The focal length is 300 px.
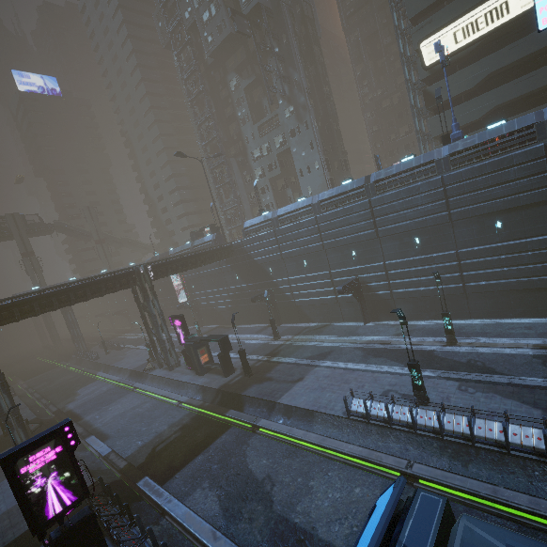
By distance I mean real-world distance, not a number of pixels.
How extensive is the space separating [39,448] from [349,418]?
1435cm

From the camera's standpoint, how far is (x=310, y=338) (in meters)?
31.0

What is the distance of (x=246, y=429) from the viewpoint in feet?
65.8

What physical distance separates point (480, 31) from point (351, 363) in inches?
1281

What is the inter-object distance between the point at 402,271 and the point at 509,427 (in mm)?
16494

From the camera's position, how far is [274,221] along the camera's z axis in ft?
118

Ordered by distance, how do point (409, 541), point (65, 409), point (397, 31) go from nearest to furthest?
point (409, 541) → point (65, 409) → point (397, 31)

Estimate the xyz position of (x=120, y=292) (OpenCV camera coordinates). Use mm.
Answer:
(-36202, 4665, 71283)

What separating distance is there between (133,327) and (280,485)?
217 feet

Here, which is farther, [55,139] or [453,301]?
[55,139]

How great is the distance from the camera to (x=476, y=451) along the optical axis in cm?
1257

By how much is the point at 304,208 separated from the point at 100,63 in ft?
261

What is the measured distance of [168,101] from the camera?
2809 inches

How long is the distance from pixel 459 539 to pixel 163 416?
2477 centimetres

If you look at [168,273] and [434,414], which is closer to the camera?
[434,414]

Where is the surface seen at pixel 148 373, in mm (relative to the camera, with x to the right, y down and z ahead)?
(-14381, 11616, 34430)

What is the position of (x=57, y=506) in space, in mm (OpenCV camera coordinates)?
(-8263, 8929, 11251)

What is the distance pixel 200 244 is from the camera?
153 ft

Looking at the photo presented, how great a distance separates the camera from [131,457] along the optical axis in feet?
68.2

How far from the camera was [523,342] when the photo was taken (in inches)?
762

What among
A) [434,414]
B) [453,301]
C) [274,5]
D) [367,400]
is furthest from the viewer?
[274,5]

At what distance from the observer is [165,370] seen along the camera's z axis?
33728 mm
